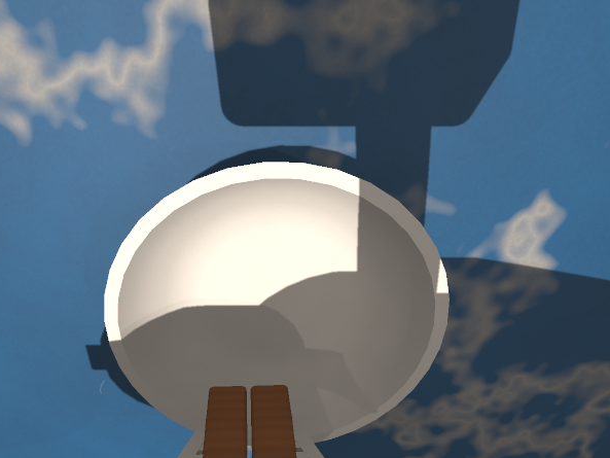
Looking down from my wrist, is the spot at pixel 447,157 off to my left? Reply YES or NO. NO
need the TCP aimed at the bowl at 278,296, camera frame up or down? up
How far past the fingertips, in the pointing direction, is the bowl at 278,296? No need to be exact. 2 cm
